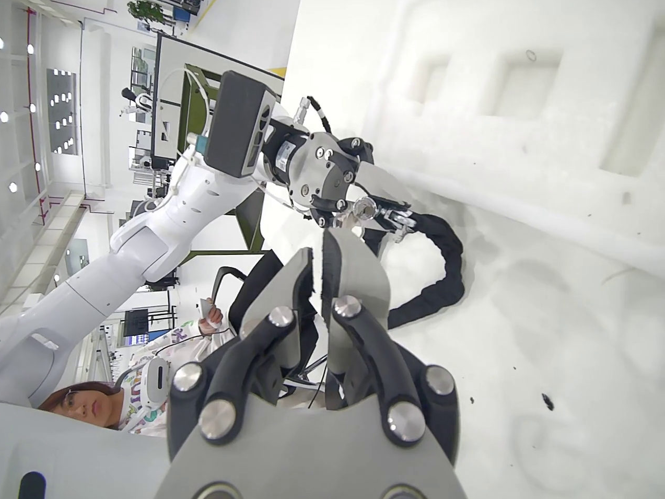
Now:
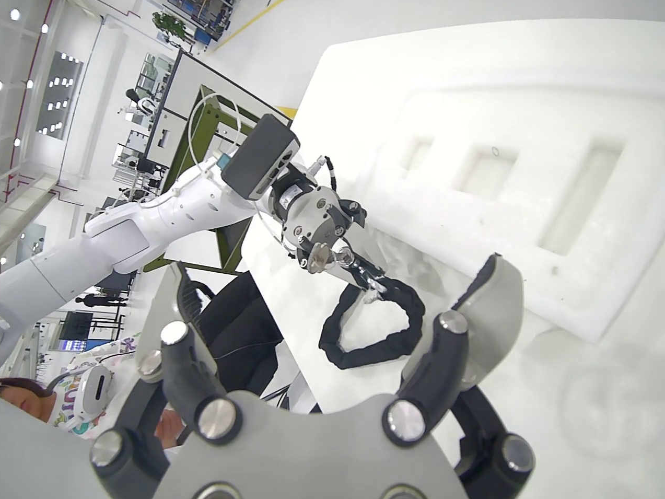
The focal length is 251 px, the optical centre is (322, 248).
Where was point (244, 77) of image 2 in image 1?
[232, 47]
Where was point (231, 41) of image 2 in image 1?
[210, 10]
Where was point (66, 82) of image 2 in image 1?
[65, 97]
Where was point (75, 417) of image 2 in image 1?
[143, 407]
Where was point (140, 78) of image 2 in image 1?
[132, 75]
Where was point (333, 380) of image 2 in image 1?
hidden
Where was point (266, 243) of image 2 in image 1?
[285, 216]
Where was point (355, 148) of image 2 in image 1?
[357, 92]
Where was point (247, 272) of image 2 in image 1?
[271, 250]
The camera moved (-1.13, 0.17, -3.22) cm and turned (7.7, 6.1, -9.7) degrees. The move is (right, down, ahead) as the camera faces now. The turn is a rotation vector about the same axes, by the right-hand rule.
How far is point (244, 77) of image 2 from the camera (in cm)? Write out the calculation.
Same point in image 1: (232, 47)
Lens distortion: too large to triangulate
Depth: about 326.9 cm
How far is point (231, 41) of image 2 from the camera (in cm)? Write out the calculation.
Same point in image 1: (210, 10)
Lens distortion: too large to triangulate
Depth: about 424.6 cm
